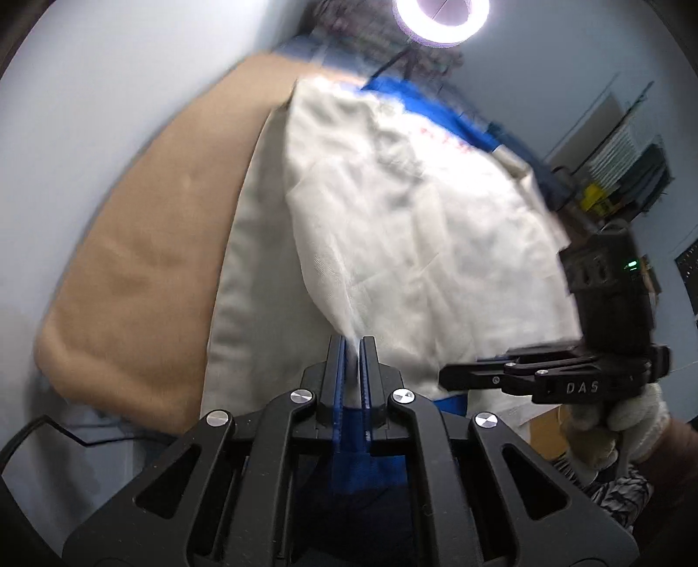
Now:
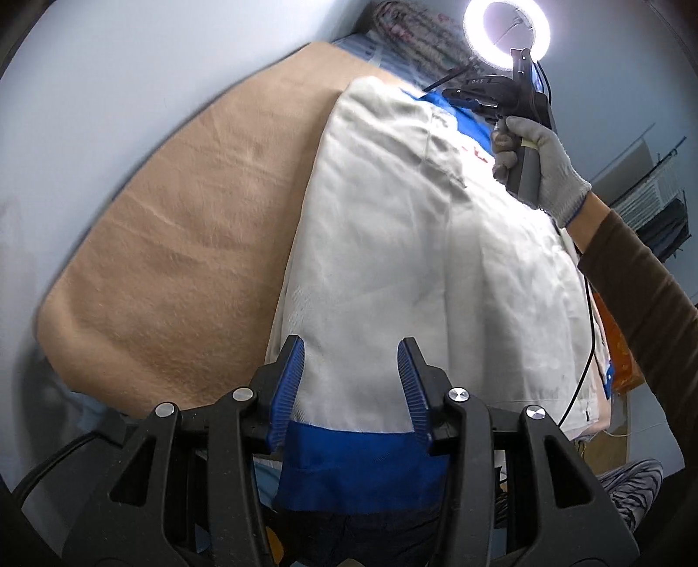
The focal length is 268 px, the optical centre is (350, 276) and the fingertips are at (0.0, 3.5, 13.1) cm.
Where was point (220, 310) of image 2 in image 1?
[173, 319]
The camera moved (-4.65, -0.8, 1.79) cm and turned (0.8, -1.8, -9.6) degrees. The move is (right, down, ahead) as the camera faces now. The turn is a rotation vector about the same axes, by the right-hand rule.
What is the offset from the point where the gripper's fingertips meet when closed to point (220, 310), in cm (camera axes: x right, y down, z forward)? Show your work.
In image 1: (173, 319)
Lens distortion: too large to triangulate
Depth by eye ≈ 13.6 cm
Right of the camera ≈ -7.3 cm
Down from the camera ≈ 1.9 cm
From the fingertips = (right, down, depth) - fingertips = (-7.3, 1.9, 13.6) - (0.0, 3.5, 13.1) = (-7.3, -1.6, 0.5) cm
Between the fingers? no
